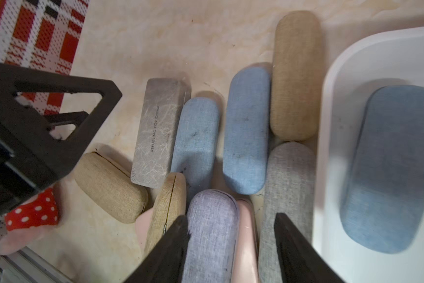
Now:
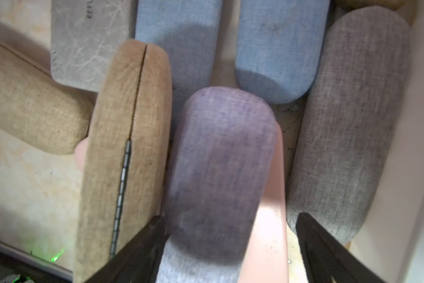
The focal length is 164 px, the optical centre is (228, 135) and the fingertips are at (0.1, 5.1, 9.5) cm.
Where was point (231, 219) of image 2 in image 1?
[214, 268]
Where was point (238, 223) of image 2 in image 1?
[218, 270]
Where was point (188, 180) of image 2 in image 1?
[192, 245]
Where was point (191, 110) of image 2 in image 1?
[193, 205]
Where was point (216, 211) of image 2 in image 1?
[206, 263]
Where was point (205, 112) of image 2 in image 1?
[199, 206]
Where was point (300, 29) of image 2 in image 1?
[251, 158]
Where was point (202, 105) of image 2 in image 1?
[198, 202]
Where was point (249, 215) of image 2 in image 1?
[223, 265]
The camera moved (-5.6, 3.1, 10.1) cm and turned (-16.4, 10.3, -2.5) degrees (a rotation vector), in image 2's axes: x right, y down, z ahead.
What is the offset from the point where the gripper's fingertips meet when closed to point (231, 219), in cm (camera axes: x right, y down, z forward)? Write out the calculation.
Same point in image 1: (214, 268)
Lens distortion: small
With the camera's turn undone = (214, 268) rotated by (16.4, -10.3, 2.5) degrees = (184, 205)
Shift in x = 184 - 231 = -47 px
Pixels from centre = 184 - 228 = -44 px
Depth = (focal length * move right - pixels from centre * move ahead) / shift = (164 * (-5.6) - (-44) * 10.1) / (-47) = (-918.4 - (-444.4)) / (-47) = -474 / (-47) = 10.1 cm
Right of the camera ~ 0.2 cm
Down from the camera ~ 4.8 cm
From the fingertips = (right, down, depth) - fingertips = (0.2, 4.8, 10.1) - (0.1, 5.1, 9.5) = (0.1, -0.3, 0.6) cm
If I closed now, would that point be between the fingertips? maybe
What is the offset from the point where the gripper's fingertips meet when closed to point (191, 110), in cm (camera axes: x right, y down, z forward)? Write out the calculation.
Same point in image 1: (193, 205)
Lens distortion: small, but non-square pixels can throw off triangulation
Estimated depth ~ 9.4 cm
Right of the camera = (x - centre x) * depth / focal length = (191 - 228) * 9.4 / 164 = -2.1 cm
Down from the camera = (y - centre y) * depth / focal length = (110 - 135) * 9.4 / 164 = -1.4 cm
From the fingertips = (right, down, depth) - fingertips = (-2.1, -1.4, 9.4) - (0.1, 5.1, 9.5) = (-2.2, -6.5, -0.1) cm
If I closed now, would that point be between the fingertips? no
